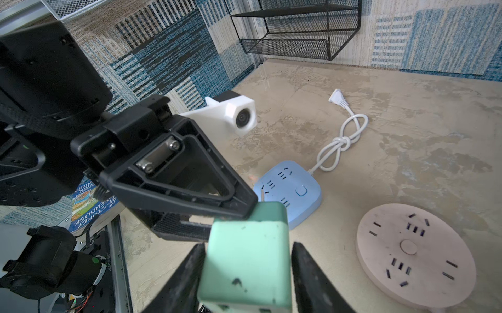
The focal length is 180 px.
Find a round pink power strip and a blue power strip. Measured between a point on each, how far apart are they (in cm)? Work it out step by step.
Round pink power strip: at (415, 254), depth ≈ 19.3 cm
Blue power strip: at (291, 190), depth ≈ 29.3 cm
Gap in the image plane ≈ 12.3 cm
Depth gap = 29.3 - 19.3 = 10.0 cm
Total distance = √(gap in the image plane² + depth gap²) = √(12.3² + 10.0²) = 15.9 cm
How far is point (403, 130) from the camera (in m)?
0.316
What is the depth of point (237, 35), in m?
0.684
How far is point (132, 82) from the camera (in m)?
0.545
